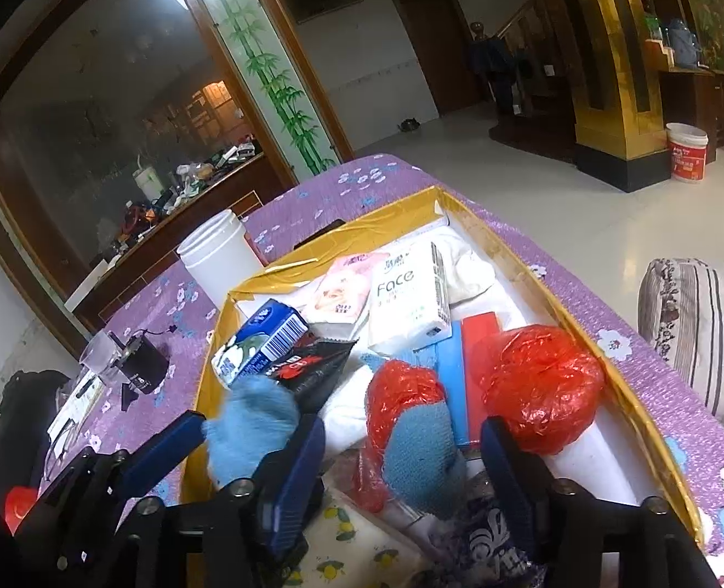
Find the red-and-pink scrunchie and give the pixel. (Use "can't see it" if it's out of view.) can't see it
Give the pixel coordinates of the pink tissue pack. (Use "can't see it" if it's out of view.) [345, 292]
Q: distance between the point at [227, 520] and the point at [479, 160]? 291.6 cm
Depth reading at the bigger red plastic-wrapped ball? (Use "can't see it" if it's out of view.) 11.0 cm
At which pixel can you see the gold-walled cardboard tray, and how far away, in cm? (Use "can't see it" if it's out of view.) [583, 336], 12.0 cm
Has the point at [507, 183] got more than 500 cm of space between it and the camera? no
